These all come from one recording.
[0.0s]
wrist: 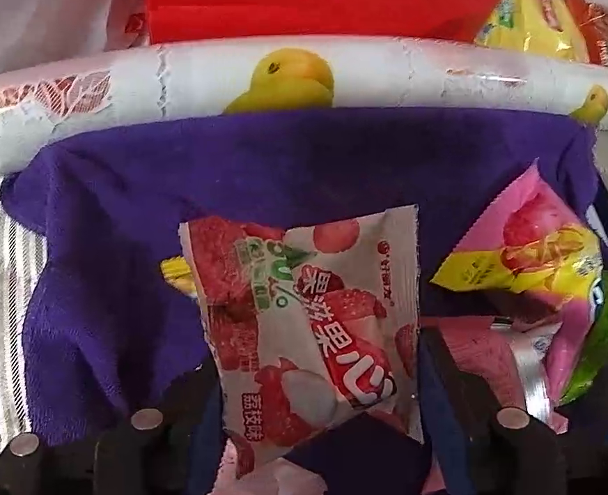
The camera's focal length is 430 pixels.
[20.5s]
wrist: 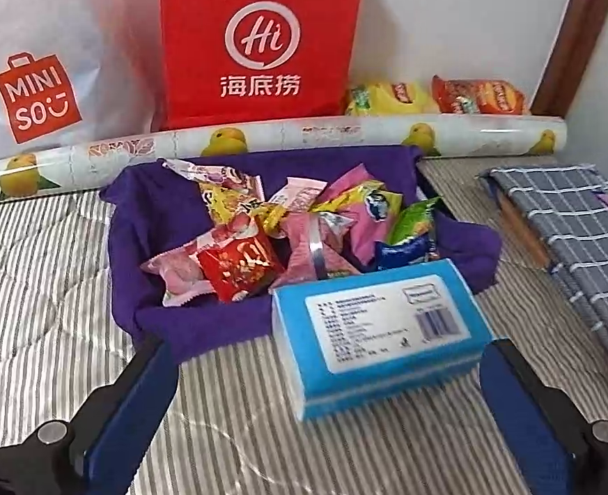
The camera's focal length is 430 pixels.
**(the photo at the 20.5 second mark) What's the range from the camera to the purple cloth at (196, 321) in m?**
It's 0.32 metres away.

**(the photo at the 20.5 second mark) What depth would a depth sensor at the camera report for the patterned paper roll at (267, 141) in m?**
Estimated at 0.48 metres.

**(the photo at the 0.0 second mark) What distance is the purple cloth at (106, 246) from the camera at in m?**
Its depth is about 0.17 metres.

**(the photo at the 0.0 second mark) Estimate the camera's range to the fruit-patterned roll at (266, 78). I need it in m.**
It's about 0.18 metres away.

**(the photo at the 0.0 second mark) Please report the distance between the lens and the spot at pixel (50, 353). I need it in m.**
Estimated at 0.13 metres.

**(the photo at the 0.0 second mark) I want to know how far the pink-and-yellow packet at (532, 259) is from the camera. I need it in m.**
It's roughly 0.19 metres from the lens.

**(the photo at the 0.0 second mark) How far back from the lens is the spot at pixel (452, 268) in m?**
The camera is 0.21 metres from the spot at pixel (452, 268).

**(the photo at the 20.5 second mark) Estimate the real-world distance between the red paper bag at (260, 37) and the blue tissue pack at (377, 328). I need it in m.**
roughly 0.34 metres

